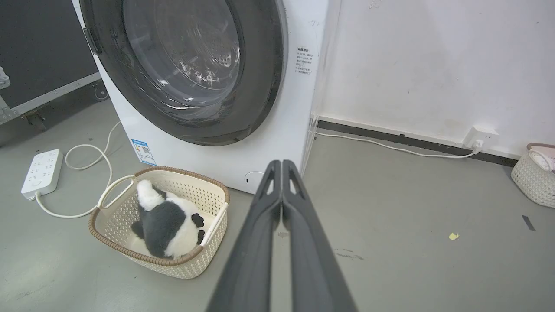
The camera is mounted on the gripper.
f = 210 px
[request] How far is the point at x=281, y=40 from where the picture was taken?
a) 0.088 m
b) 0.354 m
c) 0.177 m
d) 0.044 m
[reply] b
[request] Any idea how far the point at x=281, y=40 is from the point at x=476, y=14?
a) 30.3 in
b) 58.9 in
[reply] a
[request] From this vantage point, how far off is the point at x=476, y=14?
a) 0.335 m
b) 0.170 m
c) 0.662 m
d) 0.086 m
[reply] c
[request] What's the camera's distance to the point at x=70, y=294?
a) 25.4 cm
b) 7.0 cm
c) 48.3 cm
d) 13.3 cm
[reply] c
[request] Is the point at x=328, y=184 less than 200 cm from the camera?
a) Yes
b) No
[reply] a
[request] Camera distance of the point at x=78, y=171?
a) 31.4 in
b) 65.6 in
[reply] a
